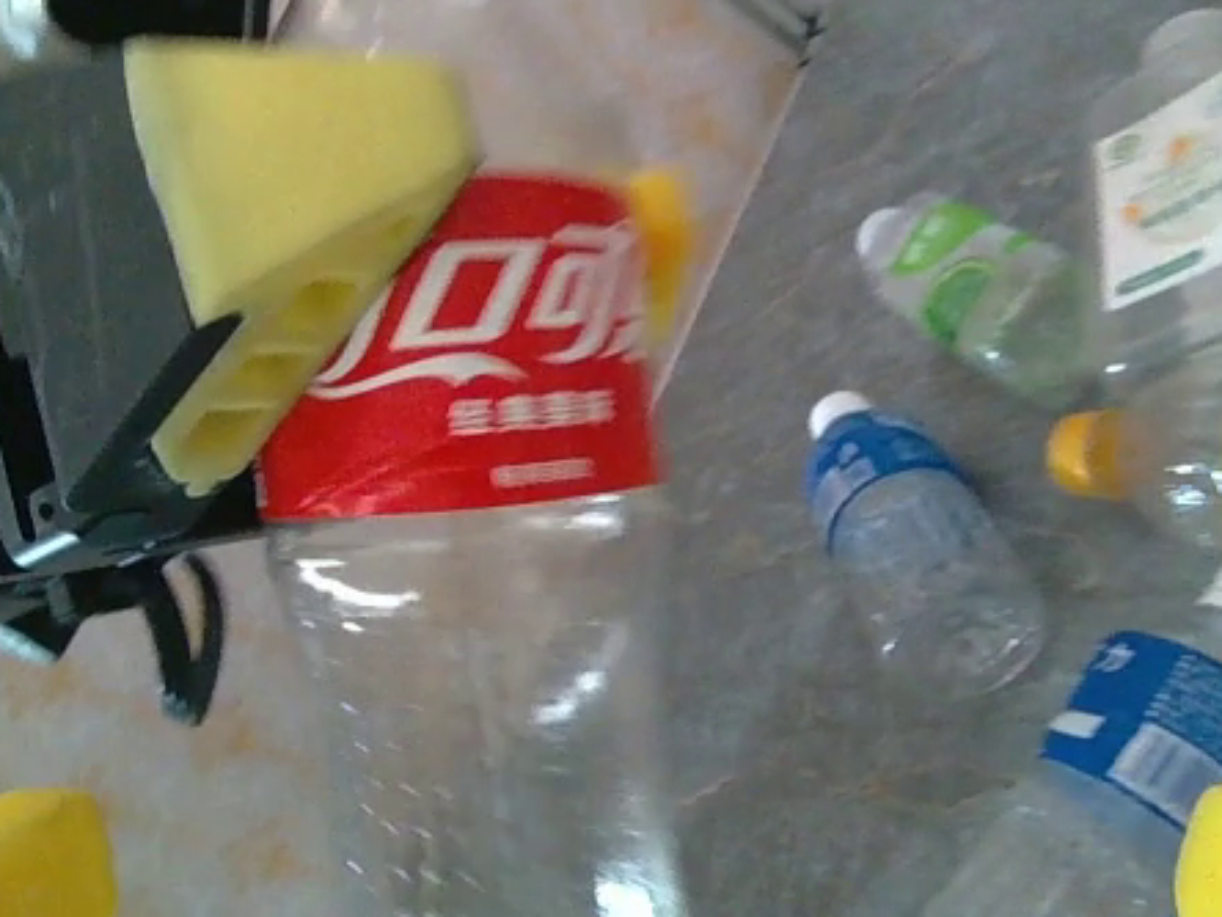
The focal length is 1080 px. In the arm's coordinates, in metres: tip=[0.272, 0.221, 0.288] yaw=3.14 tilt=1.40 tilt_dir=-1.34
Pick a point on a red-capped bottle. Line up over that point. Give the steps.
Red-capped bottle: pixel (461, 480)
Where the gripper would land: right of the picture
Error right in the picture ≈ -0.028 m
Error up in the picture ≈ 0.059 m
Picture right, in the arm's axes = (cos(yaw), sin(yaw)) = (cos(3.14), sin(3.14)) = (-1.000, 0.002)
Picture up, in the arm's axes = (-sin(yaw), cos(yaw)) = (-0.002, -1.000)
Move = error right × picture right + error up × picture up = -0.028 × (-1.000, 0.002) + 0.059 × (-0.002, -1.000) = (0.028, -0.059) m
Goal = tip + move = (0.272, 0.221) + (0.028, -0.059) = (0.300, 0.162) m
Distance to move = √(0.028² + (-0.059)²) = 0.065 m
Lined up to begin with (within 0.02 m)? 0.065 ≥ 0.02, so no
